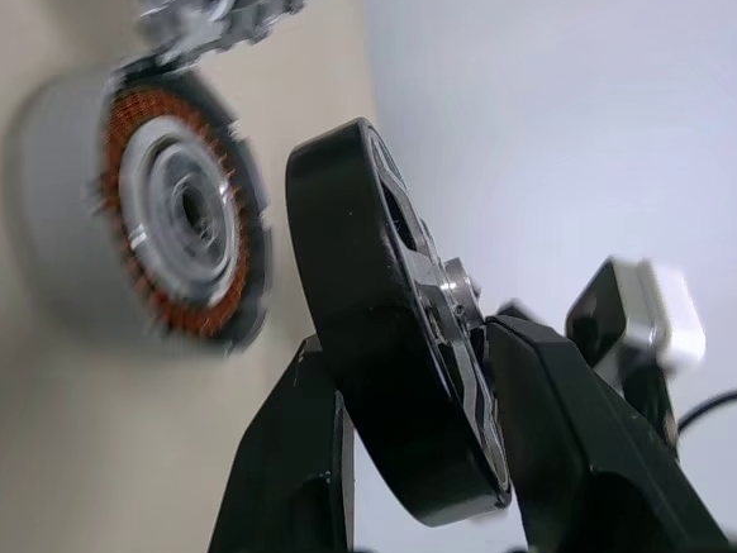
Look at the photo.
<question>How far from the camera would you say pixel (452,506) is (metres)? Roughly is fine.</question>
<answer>Estimated at 0.08 metres.</answer>
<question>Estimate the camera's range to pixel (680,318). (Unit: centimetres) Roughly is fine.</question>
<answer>About 18 centimetres from the camera.</answer>
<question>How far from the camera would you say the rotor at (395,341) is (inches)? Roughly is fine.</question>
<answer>Close to 3 inches.</answer>
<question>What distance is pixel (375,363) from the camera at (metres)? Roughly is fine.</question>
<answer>0.07 metres from the camera.</answer>
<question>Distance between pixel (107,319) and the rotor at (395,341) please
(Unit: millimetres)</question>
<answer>About 99 millimetres, straight-line.</answer>
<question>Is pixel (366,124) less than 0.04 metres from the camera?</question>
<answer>no</answer>
